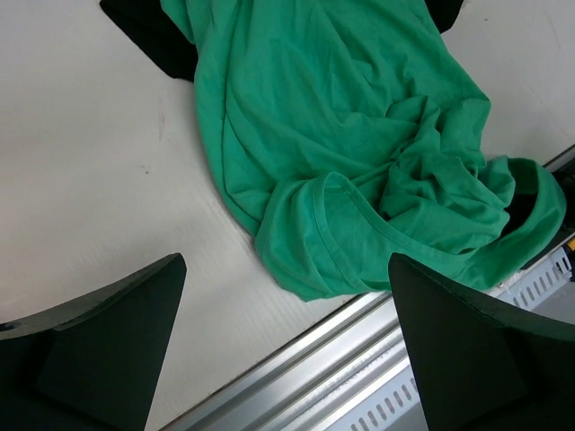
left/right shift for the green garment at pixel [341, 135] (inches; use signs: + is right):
+1.9
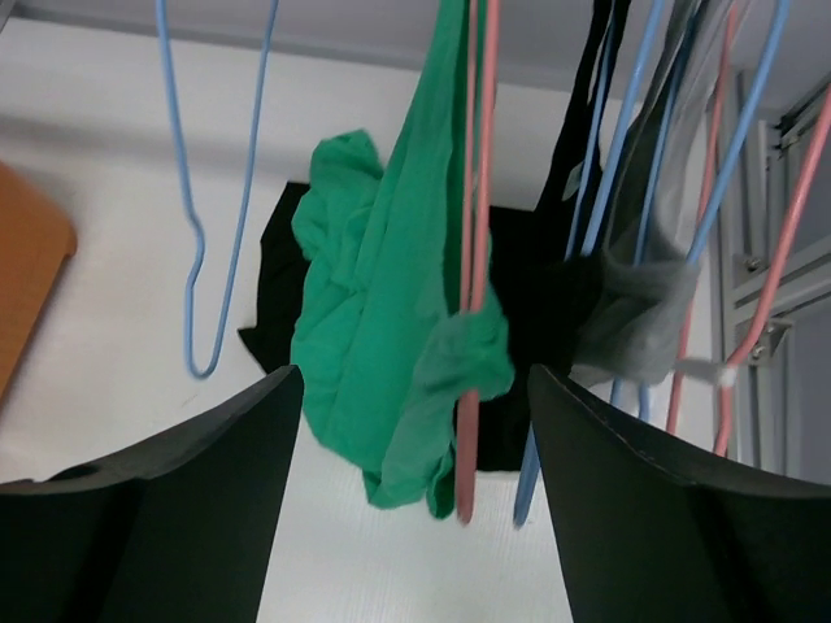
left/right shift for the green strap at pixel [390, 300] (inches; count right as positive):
-1.0
